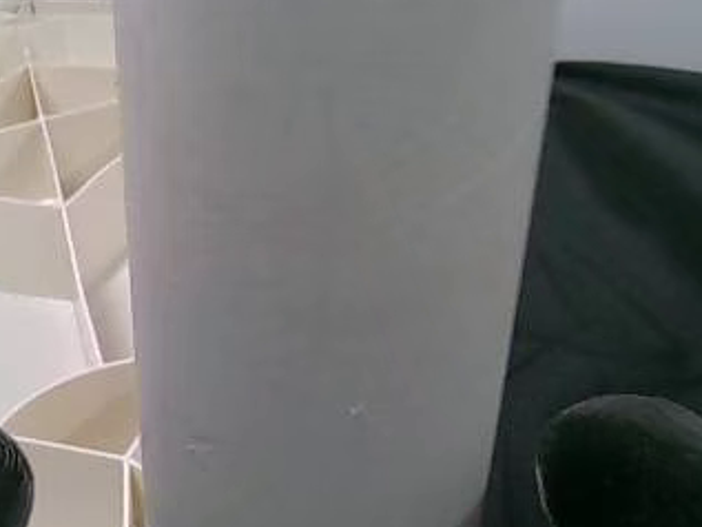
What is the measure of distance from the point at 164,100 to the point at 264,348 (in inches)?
0.77

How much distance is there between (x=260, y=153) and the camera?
6.3 cm

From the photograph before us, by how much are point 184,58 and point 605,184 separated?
347 millimetres

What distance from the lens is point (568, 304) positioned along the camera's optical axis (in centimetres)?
28.5

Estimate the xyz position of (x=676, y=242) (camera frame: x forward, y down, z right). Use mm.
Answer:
(333, -6, 111)

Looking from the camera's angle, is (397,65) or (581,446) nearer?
(397,65)

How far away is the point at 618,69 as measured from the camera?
19.35 inches

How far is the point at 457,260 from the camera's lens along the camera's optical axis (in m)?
0.07

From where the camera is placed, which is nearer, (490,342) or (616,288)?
(490,342)

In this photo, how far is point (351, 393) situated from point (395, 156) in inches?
0.72

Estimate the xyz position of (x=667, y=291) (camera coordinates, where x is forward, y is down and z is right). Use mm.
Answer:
(296, 10, 96)

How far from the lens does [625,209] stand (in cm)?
36.3

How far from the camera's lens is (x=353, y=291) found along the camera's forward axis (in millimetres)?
67

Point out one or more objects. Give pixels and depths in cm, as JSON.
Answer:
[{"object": "table leg", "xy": [333, 233], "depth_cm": 6.5}]

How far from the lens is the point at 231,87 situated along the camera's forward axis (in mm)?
62

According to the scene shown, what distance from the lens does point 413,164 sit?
0.07 m
